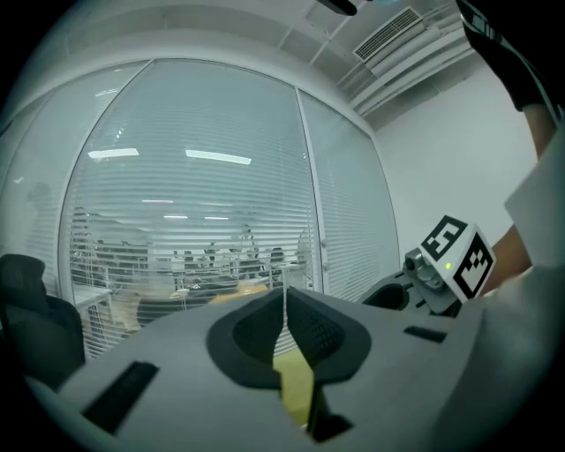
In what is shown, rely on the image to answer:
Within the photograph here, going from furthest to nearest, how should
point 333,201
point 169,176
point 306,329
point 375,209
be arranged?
point 375,209, point 333,201, point 169,176, point 306,329

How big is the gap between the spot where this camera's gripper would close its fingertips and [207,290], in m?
0.388

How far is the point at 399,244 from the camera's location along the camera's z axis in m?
1.040

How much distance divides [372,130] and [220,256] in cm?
216.1

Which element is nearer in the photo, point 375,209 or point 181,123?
point 181,123

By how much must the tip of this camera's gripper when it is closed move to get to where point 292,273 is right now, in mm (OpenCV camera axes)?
(28, 138, 393)

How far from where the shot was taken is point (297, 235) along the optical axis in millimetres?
538

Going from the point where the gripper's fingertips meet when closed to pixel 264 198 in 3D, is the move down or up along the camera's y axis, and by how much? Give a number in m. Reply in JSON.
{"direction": "up", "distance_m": 0.154}

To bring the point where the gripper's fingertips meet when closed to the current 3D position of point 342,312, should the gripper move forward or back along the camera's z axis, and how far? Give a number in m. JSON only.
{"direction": "back", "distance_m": 0.050}

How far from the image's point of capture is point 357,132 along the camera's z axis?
3.478 feet

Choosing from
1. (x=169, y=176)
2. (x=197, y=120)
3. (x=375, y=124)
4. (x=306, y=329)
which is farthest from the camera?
(x=375, y=124)

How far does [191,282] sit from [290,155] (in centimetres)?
64.7

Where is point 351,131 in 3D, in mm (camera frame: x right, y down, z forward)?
(629, -863, 1002)

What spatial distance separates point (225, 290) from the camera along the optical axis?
0.388 meters

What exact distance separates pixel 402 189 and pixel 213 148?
1.659 meters

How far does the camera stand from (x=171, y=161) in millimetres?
355

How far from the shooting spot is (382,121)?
1.310 metres

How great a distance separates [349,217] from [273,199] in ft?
1.493

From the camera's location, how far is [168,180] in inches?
13.64

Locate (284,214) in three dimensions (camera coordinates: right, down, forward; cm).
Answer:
(0.4, -3.8, 52.6)

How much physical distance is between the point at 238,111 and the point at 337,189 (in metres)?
0.649

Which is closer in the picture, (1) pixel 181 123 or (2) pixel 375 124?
(1) pixel 181 123

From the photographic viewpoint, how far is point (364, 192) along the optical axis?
84.8 centimetres

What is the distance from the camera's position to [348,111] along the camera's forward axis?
3.683 ft

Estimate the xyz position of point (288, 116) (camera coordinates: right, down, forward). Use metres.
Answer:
(0.027, -0.628, 0.645)

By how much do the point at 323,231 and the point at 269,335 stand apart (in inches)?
21.32

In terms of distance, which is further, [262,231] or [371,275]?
[371,275]
